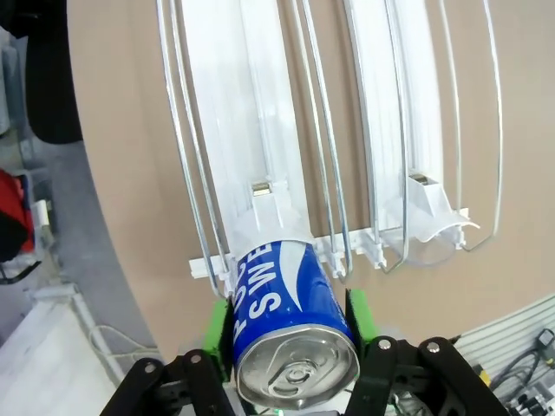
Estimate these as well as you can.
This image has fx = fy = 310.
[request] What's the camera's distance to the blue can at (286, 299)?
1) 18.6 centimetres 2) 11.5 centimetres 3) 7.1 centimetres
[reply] 2
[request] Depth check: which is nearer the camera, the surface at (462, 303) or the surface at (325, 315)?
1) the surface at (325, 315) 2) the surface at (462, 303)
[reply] 1
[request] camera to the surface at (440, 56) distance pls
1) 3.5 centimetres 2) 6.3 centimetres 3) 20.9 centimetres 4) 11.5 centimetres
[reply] 3
